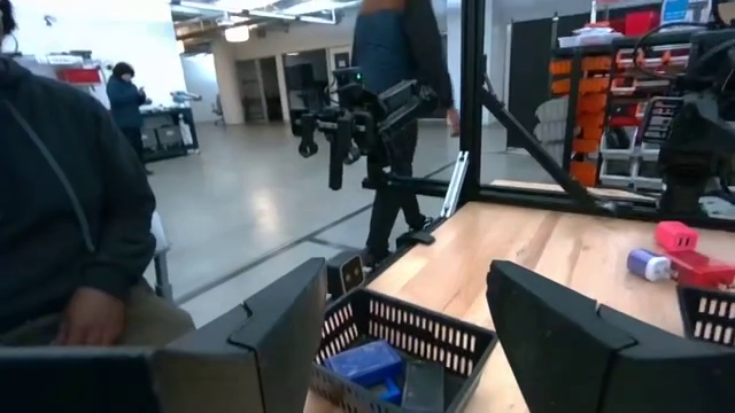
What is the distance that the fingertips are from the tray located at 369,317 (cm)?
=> 29.4
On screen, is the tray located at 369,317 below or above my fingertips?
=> below
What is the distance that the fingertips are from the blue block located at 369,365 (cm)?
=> 23.6
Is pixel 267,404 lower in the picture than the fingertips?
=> yes
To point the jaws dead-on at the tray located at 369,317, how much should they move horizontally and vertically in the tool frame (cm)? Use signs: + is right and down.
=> [-1.0, 18.6]
